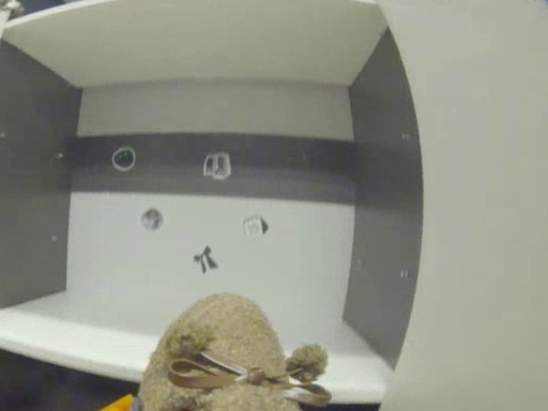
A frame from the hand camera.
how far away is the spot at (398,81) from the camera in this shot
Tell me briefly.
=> Estimated at 14.1 inches.
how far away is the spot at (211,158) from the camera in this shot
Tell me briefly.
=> Estimated at 21.7 inches.
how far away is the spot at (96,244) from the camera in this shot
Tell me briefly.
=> Estimated at 20.6 inches.
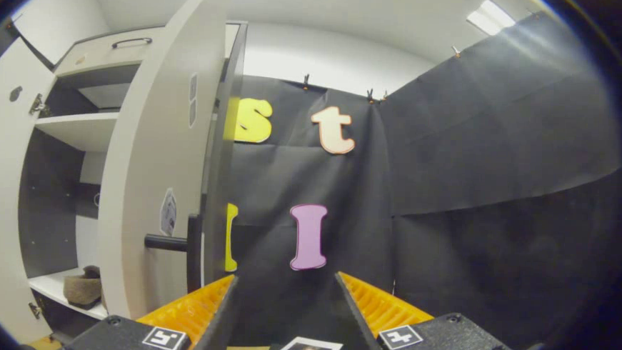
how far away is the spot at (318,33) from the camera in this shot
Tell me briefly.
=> Estimated at 63.0 inches.
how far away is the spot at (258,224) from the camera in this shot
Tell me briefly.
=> Estimated at 32.5 inches.
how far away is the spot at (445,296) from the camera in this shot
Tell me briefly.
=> Estimated at 26.9 inches.
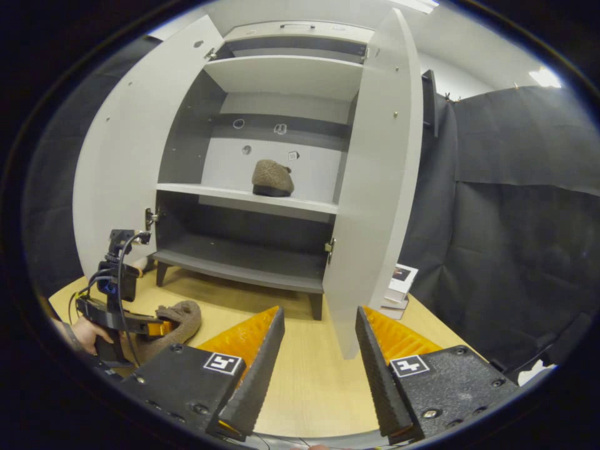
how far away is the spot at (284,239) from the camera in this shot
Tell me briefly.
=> Estimated at 26.1 inches.
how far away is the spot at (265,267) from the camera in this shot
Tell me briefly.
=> Estimated at 18.6 inches.
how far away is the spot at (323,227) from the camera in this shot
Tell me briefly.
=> Estimated at 25.7 inches.
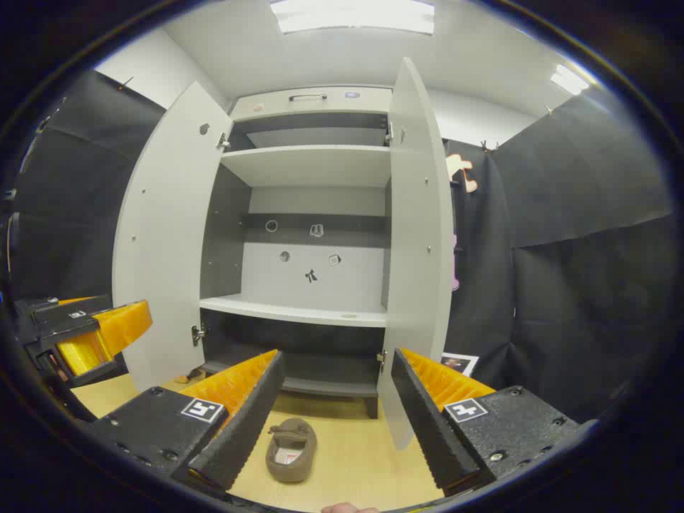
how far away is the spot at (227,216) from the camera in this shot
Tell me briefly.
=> Estimated at 24.7 inches.
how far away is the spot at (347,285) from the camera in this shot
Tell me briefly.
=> Estimated at 28.9 inches.
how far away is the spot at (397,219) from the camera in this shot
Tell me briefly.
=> Estimated at 15.8 inches.
